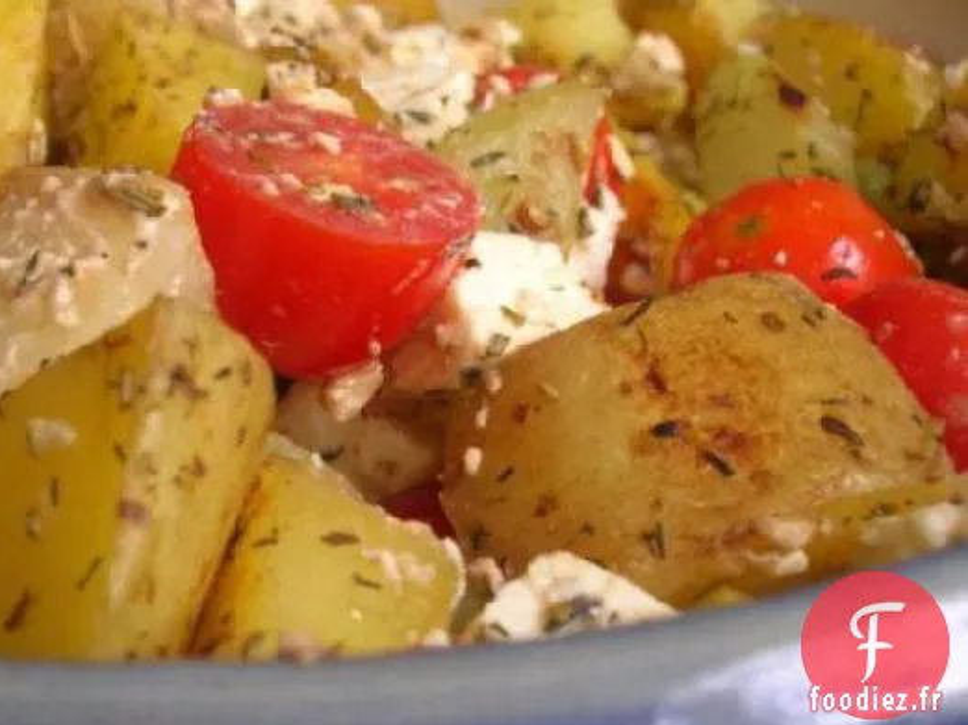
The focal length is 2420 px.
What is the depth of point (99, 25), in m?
0.264
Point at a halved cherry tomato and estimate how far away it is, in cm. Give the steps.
Pixel: (321, 228)
Endpoints: (184, 139), (429, 303)
Size in pixels = √((429 − 184)² + (303 − 139)²) = 295 px
True size ≈ 2.6 cm
Distance from the camera = focal length × true size / size in pixels = 2420 × 2.6 / 295 = 21.3 cm
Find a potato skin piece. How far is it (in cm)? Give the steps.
Pixel: (685, 438)
Endpoints: (447, 483), (907, 394)
Size in pixels = √((907 − 447)² + (483 − 394)²) = 469 px
True size ≈ 4.0 cm
Distance from the camera = focal length × true size / size in pixels = 2420 × 4.0 / 469 = 20.6 cm
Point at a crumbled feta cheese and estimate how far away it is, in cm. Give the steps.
Pixel: (496, 310)
Endpoints: (388, 377), (612, 241)
Size in pixels = √((612 − 388)² + (377 − 241)²) = 262 px
True size ≈ 2.5 cm
Distance from the camera = focal length × true size / size in pixels = 2420 × 2.5 / 262 = 23.1 cm
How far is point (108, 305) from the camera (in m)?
0.203
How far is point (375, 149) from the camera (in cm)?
22.7
